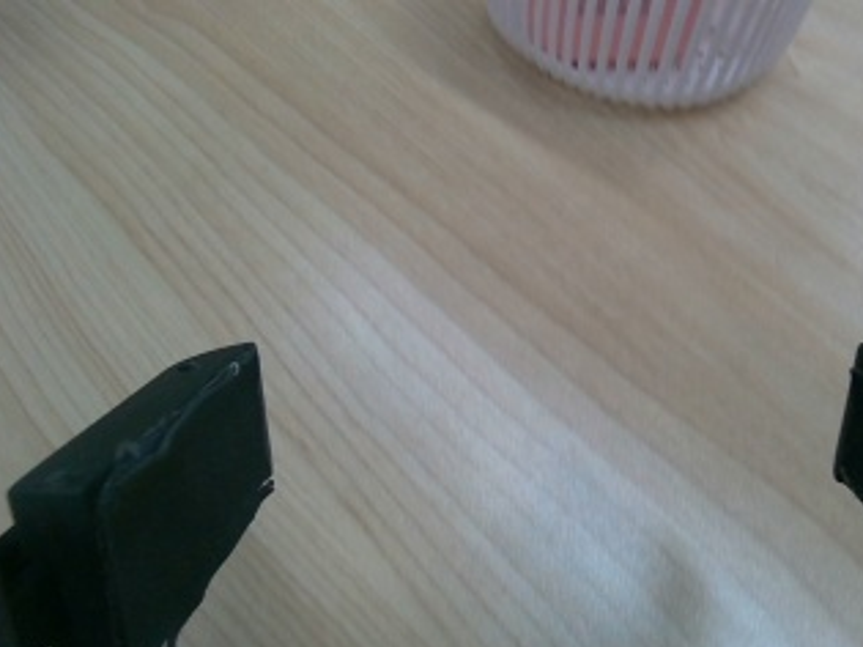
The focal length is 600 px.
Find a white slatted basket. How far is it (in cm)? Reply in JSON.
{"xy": [658, 53], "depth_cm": 19.5}
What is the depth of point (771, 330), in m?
0.171
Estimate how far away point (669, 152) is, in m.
0.209
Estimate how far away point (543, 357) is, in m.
0.167
